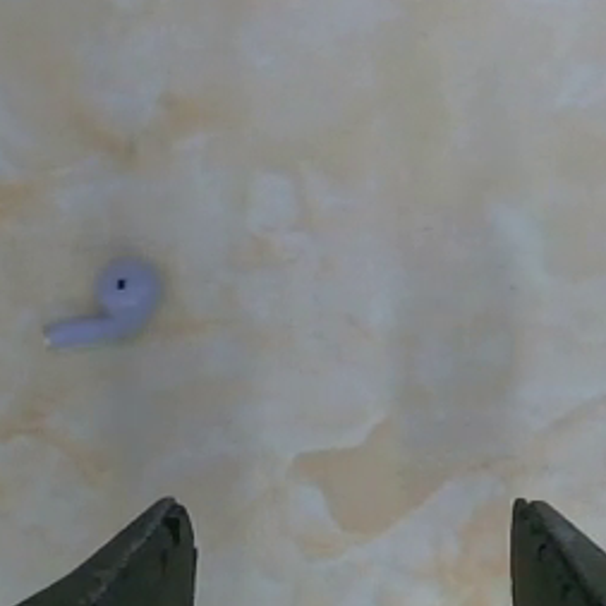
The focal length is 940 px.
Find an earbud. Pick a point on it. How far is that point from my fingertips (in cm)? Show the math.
Where the fingertips would meet: at (355, 527), depth ~ 14.9 cm
Earbud: at (128, 286), depth ~ 24.8 cm
Ahead = object depth - fingertip depth = 24.8 - 14.9 = 9.9 cm
Right of the fingertips ~ -6.0 cm
Down from the fingertips ~ -5.1 cm
Straight-line distance = sqrt(ahead**2 + right**2 + down**2) = sqrt(9.9**2 + (-6.0)**2 + (-5.1)**2) = 12.6 cm
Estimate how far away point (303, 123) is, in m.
0.251
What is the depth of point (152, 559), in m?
0.120
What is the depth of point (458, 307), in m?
0.254
